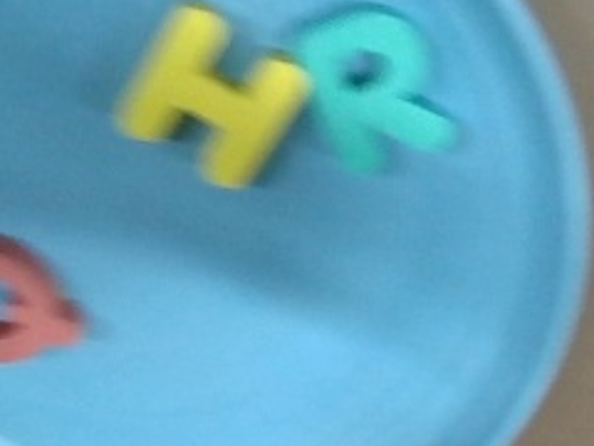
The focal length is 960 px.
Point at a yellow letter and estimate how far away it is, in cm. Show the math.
Pixel: (174, 85)
Edge pixels: (144, 57), (281, 136)
Size in pixels = sqrt((281 - 144)^2 + (136 - 57)^2) = 158 px
Physical size ≈ 3.3 cm
Distance = focal length * physical size / size in pixels = 960 * 3.3 / 158 = 20.1 cm
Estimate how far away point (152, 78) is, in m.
0.198
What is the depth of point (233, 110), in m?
0.203
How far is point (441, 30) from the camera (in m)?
0.198
